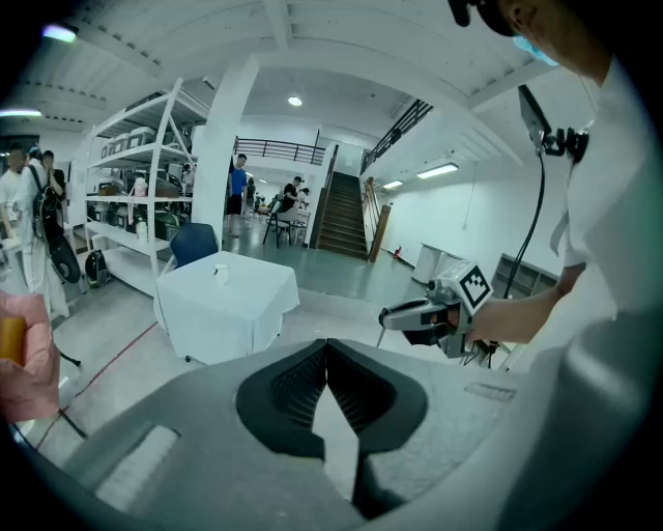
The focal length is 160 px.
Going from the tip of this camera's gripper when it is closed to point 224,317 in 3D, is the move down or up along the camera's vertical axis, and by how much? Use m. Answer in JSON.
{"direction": "down", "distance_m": 0.182}

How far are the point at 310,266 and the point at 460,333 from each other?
2.464 metres

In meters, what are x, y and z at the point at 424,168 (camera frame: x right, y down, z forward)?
(2.281, -2.365, 3.172)

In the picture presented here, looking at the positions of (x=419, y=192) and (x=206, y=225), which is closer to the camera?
(x=206, y=225)

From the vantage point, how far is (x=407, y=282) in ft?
9.648

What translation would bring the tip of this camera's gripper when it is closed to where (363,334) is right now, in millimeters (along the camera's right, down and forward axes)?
(340, 714, 1508)

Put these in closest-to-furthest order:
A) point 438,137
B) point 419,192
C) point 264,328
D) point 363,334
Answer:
point 264,328, point 363,334, point 438,137, point 419,192

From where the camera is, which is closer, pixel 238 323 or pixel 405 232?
pixel 238 323

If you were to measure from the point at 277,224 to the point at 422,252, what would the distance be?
2954 millimetres

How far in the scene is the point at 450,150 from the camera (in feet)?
6.812

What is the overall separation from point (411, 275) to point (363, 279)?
1528 millimetres

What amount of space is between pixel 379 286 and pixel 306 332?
1.470m

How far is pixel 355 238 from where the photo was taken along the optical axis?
3892mm

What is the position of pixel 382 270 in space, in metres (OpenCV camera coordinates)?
(1.099, 0.119, 3.255)

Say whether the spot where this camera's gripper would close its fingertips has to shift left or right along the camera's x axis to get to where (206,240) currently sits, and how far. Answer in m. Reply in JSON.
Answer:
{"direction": "left", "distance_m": 1.157}

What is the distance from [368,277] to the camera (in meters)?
2.735

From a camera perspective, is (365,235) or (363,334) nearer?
(363,334)

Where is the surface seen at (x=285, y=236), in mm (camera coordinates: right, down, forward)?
(-1048, -631, 3465)

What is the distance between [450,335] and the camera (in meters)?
0.204

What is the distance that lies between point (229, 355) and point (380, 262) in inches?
137.50

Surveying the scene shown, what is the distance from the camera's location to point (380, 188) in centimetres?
493.6

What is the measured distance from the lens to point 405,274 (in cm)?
335.1

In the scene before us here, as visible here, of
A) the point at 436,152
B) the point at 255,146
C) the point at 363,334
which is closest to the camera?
the point at 363,334

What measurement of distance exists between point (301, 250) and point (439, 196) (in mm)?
3401

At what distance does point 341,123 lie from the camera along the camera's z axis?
195.05 inches

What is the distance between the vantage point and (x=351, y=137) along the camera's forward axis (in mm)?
5358

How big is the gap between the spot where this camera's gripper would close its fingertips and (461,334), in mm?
230
